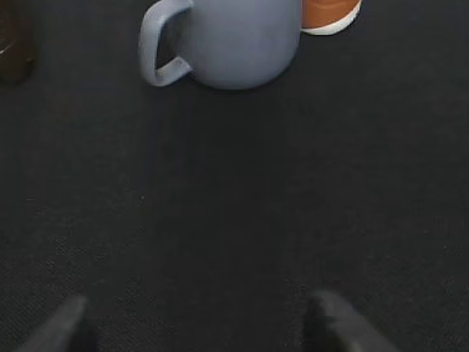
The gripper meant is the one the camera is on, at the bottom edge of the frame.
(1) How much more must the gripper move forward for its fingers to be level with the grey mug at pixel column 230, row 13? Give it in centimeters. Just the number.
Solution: 25.7
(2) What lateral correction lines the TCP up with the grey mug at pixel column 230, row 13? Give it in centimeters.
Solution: right: 2.1
